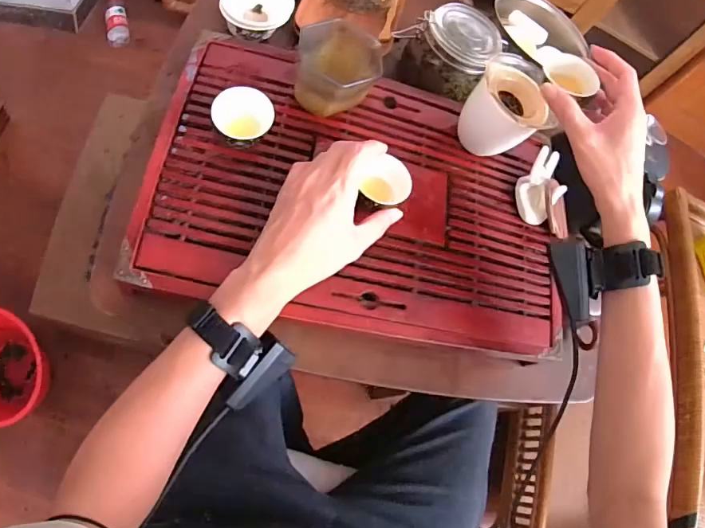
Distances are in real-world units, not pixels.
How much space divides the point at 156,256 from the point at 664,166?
21.97 inches

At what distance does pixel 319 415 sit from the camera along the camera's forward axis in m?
1.039

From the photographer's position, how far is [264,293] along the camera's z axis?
35.7cm

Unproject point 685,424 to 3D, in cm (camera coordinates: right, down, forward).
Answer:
(52.4, 26.1, 61.4)

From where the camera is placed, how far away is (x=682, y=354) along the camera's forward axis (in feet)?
2.200

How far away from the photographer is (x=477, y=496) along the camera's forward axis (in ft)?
1.931

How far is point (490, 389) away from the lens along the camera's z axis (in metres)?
0.487

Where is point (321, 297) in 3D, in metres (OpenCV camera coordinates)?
(-0.026, 0.028, 0.411)

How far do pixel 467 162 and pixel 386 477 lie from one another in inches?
15.19

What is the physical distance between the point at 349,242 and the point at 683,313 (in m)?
0.638

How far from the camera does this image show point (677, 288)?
27.90 inches

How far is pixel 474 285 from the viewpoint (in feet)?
1.526

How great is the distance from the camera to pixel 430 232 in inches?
18.36

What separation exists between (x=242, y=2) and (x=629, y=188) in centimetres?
45.3

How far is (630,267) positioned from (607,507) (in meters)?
0.195

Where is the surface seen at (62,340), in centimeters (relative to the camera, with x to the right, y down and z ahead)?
(-61.0, 16.8, 89.8)

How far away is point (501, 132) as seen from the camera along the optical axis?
0.437 meters
